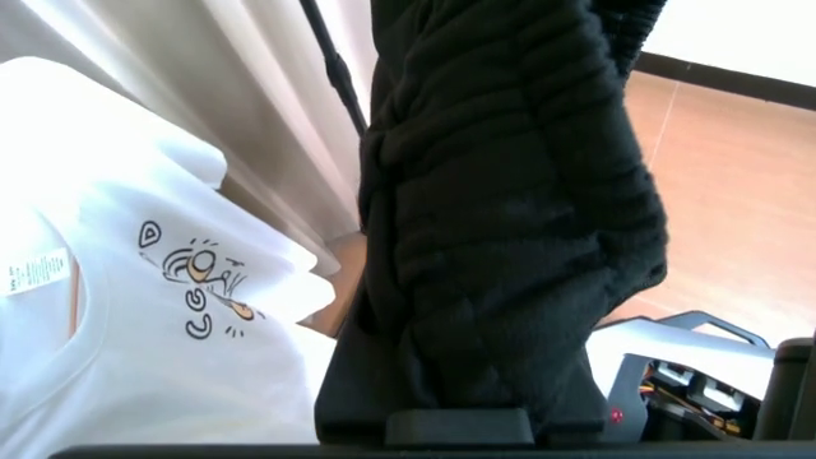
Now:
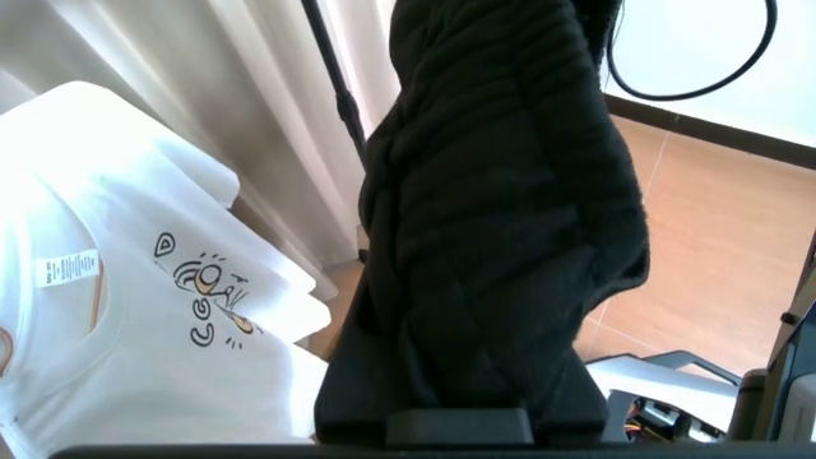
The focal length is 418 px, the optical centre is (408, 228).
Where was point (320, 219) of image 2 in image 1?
[318, 194]
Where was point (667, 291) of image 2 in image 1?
[678, 249]
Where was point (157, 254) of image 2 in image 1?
[142, 245]
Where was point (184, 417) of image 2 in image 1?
[184, 417]
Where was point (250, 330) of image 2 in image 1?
[251, 317]
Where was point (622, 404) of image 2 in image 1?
[636, 367]
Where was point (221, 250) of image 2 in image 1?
[212, 235]
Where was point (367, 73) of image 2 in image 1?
[358, 34]
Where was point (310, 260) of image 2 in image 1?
[310, 236]
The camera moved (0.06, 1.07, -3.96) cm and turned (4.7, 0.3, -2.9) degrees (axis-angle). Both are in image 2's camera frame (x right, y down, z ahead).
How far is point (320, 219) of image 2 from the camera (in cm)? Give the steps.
In image 1: (318, 194)
Lens distortion: small
Without the rotation = (318, 194) rotated by (-4.7, -0.3, 2.9) degrees = (317, 224)
Parallax in y = 224 - 219 = 5 px, too small to triangulate
Depth: about 117.0 cm
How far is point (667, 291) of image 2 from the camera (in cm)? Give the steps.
In image 1: (678, 249)
Lens distortion: small
Without the rotation = (678, 249) rotated by (-4.7, -0.3, 2.9) degrees = (675, 297)
Parallax in x = 675 - 667 = 8 px, too small to triangulate
Depth: about 125.9 cm
